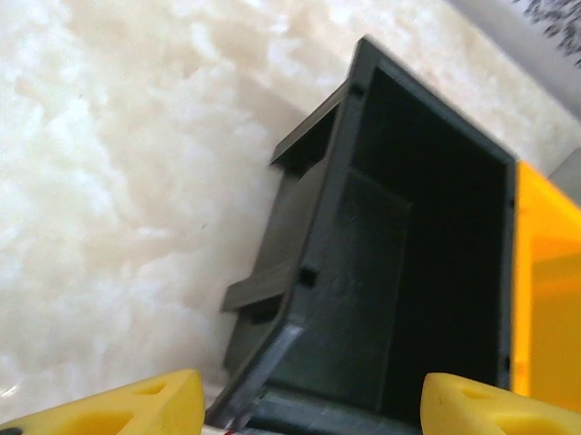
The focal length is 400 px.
Input: If something struck the yellow bin at (572, 363) on its right as seen in the photo, would the yellow bin at (572, 363) move toward the edge or the middle of the frame?
Output: the middle
Input: Would panning the wrist camera slightly left bring the yellow bin at (572, 363) nearer the image centre?
Output: no
